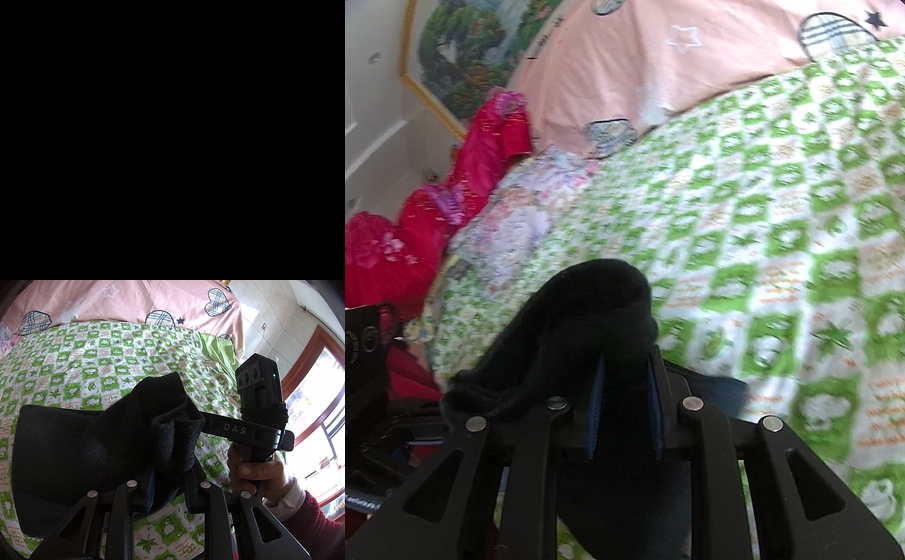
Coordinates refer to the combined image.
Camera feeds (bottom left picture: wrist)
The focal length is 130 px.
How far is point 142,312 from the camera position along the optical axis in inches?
15.26

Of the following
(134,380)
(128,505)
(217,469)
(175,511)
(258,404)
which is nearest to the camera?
(128,505)

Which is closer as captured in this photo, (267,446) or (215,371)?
(267,446)

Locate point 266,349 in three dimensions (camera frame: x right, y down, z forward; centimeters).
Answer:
(128.3, -99.9, 118.9)

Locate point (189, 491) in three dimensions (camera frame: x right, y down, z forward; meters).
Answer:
(0.013, 0.043, 0.078)

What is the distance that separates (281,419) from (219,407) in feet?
0.709

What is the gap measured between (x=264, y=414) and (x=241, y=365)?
0.278 feet

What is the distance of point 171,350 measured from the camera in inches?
17.11

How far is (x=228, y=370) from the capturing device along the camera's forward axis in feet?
1.613

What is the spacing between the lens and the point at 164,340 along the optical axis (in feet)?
1.434

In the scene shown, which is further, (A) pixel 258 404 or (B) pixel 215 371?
(B) pixel 215 371

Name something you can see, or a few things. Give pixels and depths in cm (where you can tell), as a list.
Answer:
- black pants (71, 452)
- green-and-white quilt (107, 362): 29.3 cm

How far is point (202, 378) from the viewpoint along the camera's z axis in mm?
390

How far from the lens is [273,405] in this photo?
4.29 inches

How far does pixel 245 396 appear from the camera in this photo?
0.156m

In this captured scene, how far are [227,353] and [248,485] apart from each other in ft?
2.380

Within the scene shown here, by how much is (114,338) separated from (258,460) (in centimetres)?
47.9

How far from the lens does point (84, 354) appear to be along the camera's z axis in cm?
27.0
